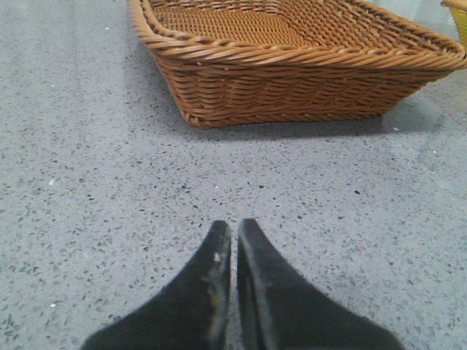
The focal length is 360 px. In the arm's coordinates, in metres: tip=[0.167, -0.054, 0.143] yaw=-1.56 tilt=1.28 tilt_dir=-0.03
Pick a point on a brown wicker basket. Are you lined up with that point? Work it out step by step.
Brown wicker basket: pixel (292, 81)
Where the gripper would land, going straight down: (216, 323)
Offset right in the image ≈ 0.036 m
Offset up in the image ≈ 0.139 m
Image right, in the arm's axes = (cos(yaw), sin(yaw)) = (cos(-1.56), sin(-1.56)) = (0.011, -1.000)
Image up, in the arm's axes = (-sin(yaw), cos(yaw)) = (1.000, 0.011)
Move = offset right × image right + offset up × image up = 0.036 × (0.011, -1.000) + 0.139 × (1.000, 0.011) = (0.139, -0.034) m
Goal = tip + move = (0.167, -0.054) + (0.139, -0.034) = (0.306, -0.088) m
Length of the move = √(0.139² + (-0.034)²) = 0.143 m
Lined up (within 0.02 m)? 0.143 ≥ 0.02, so no
